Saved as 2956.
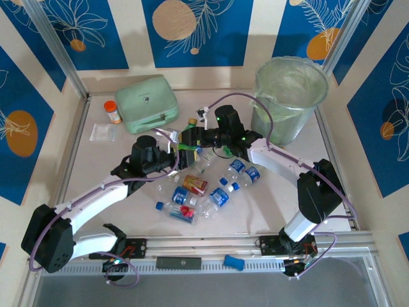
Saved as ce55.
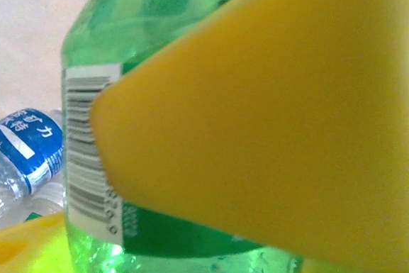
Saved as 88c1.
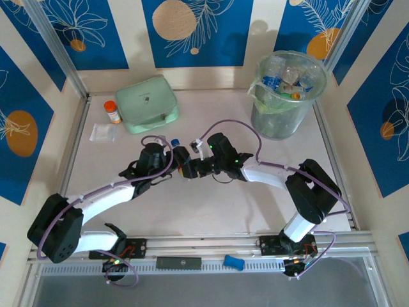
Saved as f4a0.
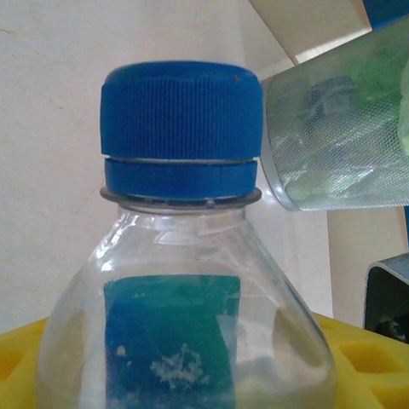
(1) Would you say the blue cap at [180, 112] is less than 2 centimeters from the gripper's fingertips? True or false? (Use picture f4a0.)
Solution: False.
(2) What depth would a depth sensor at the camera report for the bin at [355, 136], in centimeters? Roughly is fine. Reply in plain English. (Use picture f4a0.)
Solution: From the lens, the bin at [355, 136] is about 37 centimeters away.
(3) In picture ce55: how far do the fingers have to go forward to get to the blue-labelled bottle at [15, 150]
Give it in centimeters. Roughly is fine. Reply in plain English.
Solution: The fingertips would draw even with the blue-labelled bottle at [15, 150] after a forward move of 10 centimeters.
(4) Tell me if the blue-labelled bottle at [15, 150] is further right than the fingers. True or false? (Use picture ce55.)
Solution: False.
